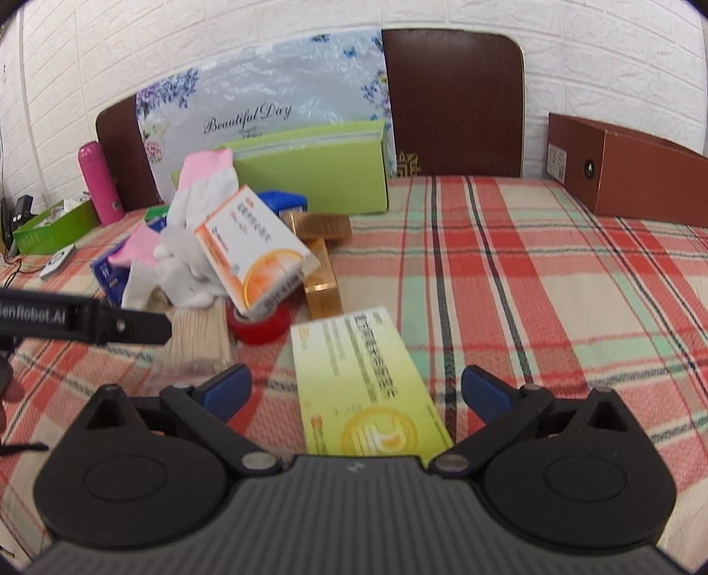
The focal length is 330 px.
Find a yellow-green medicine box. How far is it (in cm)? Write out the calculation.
Location: (367, 389)
Opposite edges: (299, 403), (423, 381)
Size in the image = √((423 − 299)² + (403 − 381)²) = 126 px
Real size ≈ 6.6 cm
Depth = focal length × real size / size in the image = 330 × 6.6 / 126 = 17.3 cm
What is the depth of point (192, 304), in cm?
26.6
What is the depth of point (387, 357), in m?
0.184
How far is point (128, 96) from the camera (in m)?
0.482
